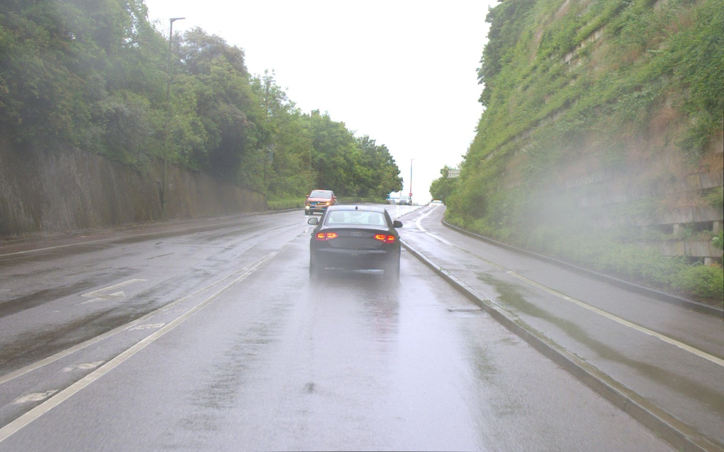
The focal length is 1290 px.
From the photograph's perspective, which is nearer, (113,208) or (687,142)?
(687,142)

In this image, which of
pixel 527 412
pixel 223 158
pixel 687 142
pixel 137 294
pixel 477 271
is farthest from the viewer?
pixel 223 158

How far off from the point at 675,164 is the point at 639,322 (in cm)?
970

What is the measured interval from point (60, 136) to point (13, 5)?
17.2 ft

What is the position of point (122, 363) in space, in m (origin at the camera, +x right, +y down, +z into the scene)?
(-2.17, 1.29, 11.81)

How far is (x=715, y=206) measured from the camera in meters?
21.8

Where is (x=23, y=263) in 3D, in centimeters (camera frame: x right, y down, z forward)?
(-667, 82, 2564)

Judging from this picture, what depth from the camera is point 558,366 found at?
12320 mm

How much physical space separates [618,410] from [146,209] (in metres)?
37.6

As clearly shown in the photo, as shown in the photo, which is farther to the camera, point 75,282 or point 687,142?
point 687,142

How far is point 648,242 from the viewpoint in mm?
25953

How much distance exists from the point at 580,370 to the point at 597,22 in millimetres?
30539

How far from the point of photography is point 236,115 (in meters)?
60.2

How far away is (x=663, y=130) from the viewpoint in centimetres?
2687

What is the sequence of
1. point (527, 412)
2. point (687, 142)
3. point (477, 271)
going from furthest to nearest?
point (477, 271) → point (687, 142) → point (527, 412)

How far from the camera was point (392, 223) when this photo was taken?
23800 millimetres

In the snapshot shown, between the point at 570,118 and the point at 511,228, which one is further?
the point at 511,228

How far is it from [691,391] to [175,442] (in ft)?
14.1

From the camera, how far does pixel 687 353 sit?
1249 centimetres

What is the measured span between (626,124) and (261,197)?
44.6 metres

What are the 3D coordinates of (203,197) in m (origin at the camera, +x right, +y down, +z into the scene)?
(-6.85, -1.03, 56.86)

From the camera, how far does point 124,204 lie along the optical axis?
43573 millimetres

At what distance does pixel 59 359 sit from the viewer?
12.0 m
